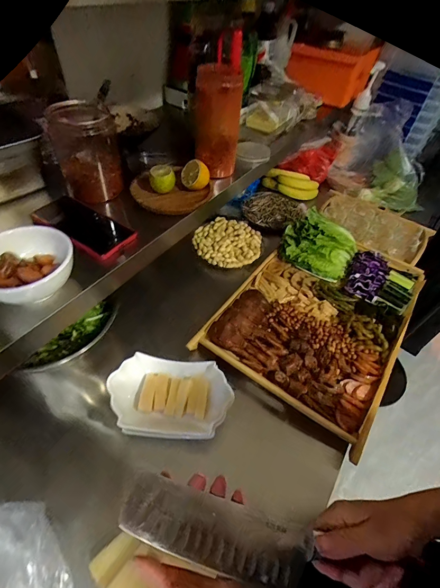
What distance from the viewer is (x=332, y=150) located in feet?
3.216

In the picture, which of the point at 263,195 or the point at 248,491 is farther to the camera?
the point at 263,195

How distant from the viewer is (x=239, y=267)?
2.471 feet

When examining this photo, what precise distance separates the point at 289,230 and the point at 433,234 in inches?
18.18

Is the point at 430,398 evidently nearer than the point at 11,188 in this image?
No

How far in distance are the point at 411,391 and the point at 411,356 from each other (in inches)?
6.48

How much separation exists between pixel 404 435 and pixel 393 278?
1050 millimetres

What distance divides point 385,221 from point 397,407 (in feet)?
3.158

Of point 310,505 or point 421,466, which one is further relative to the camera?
point 421,466

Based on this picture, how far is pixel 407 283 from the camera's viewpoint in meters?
0.688

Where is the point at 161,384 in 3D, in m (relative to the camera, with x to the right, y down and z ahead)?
(-0.097, 0.150, 0.516)

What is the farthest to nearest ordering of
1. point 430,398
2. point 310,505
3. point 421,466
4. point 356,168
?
point 430,398 > point 421,466 > point 356,168 > point 310,505

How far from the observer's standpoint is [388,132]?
96.0 cm

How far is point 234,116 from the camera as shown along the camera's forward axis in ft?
1.833

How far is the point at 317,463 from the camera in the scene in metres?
0.658

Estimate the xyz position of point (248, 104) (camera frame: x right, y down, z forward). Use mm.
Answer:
(69, -464, 764)

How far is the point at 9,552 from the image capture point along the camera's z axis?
0.326m

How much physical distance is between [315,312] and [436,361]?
1206mm

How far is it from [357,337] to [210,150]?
466 millimetres

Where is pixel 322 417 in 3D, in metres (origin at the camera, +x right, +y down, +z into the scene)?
(0.167, 0.201, 0.509)

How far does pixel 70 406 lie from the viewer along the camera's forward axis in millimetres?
624

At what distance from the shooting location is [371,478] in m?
1.272

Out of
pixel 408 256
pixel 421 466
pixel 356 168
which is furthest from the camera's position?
pixel 421 466
